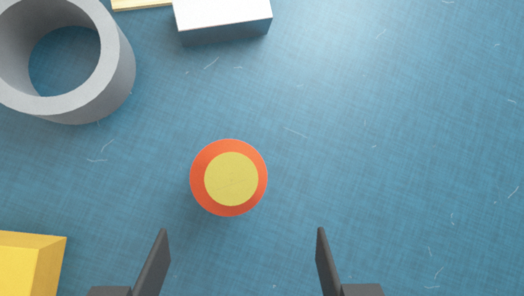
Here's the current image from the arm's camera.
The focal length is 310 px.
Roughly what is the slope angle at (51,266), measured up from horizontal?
90 degrees
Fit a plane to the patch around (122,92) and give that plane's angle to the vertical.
0 degrees
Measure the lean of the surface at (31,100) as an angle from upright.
90 degrees
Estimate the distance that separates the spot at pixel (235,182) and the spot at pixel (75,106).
142 millimetres
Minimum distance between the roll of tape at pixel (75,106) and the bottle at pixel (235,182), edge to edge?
87 millimetres
